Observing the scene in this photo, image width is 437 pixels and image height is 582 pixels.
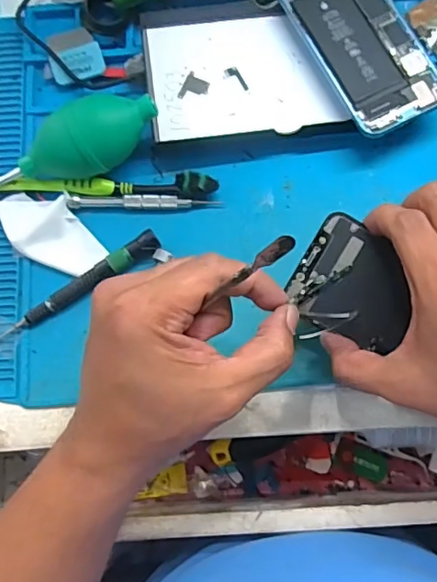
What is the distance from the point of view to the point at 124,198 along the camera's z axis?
407 millimetres

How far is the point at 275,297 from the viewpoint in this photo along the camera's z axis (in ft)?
0.926

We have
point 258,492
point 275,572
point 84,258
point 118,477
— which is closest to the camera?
point 118,477

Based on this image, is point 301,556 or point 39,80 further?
point 39,80

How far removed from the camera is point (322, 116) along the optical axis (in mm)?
399

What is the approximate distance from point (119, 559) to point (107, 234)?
0.324 m

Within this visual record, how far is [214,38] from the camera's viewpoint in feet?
1.399

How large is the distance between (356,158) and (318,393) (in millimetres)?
183

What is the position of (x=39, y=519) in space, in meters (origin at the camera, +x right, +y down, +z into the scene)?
(-0.092, 0.120, 0.283)

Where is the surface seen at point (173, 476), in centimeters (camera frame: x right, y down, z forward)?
(-3.7, 15.9, 45.2)

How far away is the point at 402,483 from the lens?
1.414 feet

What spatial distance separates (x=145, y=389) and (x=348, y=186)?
9.23 inches

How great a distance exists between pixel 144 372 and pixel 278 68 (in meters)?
0.281

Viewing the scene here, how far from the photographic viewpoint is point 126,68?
1.423ft

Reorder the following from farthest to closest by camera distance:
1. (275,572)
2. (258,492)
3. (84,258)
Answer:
(258,492)
(84,258)
(275,572)

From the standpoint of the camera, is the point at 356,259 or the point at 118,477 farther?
the point at 356,259

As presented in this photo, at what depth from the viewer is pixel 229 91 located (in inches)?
16.41

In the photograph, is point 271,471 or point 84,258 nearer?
point 84,258

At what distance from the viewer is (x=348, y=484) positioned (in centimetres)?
43.4

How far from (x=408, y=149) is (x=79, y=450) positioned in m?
0.314

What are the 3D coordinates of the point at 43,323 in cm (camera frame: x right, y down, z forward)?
(-12.3, 2.5, 39.4)

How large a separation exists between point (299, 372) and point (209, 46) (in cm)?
26.2

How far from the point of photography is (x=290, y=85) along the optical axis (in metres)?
0.412
